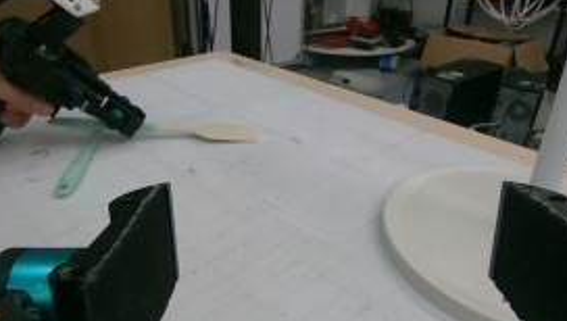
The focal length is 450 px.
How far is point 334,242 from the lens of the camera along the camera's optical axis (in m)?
0.323

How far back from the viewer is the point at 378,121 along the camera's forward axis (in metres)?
0.528

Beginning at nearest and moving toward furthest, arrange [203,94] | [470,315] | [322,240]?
[470,315]
[322,240]
[203,94]

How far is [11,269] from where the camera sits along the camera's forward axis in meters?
0.073

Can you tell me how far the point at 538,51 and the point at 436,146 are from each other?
8.275 ft

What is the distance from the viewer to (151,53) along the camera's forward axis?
2093 millimetres

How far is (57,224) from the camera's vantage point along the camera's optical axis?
0.337m

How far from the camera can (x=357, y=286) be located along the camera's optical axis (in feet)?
0.926

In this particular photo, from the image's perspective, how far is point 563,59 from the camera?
102.91 inches

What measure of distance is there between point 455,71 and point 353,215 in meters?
1.574

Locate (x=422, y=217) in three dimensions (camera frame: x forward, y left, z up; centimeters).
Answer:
(33.2, -10.3, -4.3)

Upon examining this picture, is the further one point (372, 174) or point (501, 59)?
point (501, 59)

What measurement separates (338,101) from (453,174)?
0.748 feet

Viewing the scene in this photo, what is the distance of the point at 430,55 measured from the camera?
2654 millimetres

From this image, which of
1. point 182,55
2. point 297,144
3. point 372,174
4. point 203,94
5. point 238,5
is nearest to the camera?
point 372,174

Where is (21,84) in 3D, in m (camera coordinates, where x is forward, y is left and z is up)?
(0.404, 0.230, 0.066)

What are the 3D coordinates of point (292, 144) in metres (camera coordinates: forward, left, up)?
(0.467, -0.010, 0.015)

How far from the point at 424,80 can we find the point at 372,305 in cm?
158.8

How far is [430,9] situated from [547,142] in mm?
3381

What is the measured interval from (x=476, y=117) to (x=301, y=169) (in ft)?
5.158

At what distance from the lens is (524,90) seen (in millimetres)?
1629

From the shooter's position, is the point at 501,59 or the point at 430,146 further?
the point at 501,59

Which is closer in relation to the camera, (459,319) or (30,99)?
(459,319)
